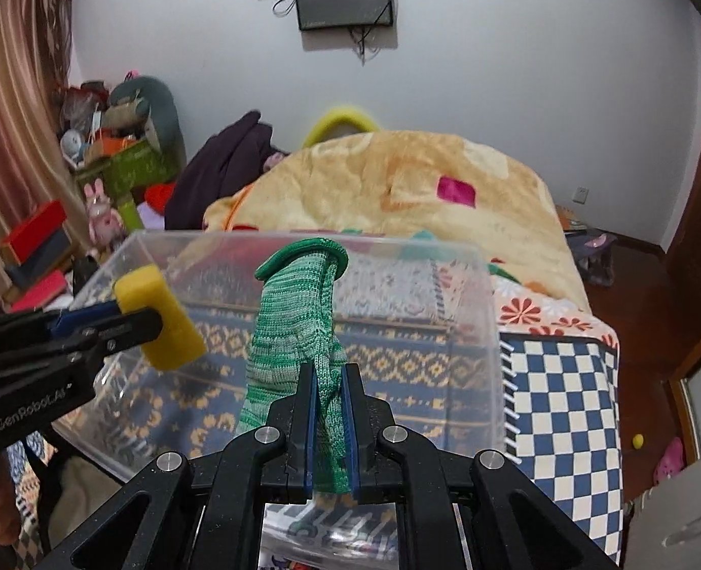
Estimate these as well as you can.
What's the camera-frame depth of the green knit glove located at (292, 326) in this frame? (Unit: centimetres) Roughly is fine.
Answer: 12 cm
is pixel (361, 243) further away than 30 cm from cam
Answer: No
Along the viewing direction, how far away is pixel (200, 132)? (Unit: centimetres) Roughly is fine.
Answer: 142 cm
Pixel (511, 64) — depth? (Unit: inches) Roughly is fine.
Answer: 39 in
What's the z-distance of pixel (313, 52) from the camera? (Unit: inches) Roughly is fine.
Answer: 44 in
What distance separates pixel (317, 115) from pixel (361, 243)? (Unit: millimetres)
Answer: 1390 mm
